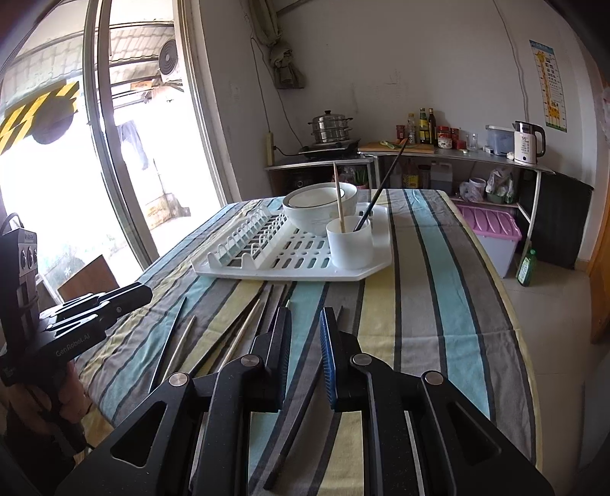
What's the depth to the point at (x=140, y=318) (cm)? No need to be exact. roughly 35 centimetres
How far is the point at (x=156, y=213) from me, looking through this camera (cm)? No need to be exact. roughly 326 centimetres
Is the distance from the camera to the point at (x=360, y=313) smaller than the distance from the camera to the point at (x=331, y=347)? no
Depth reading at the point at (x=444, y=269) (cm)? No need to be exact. roughly 32 centimetres
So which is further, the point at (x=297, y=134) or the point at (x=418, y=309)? the point at (x=297, y=134)
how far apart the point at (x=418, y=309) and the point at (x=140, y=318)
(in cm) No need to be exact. roughly 46 centimetres
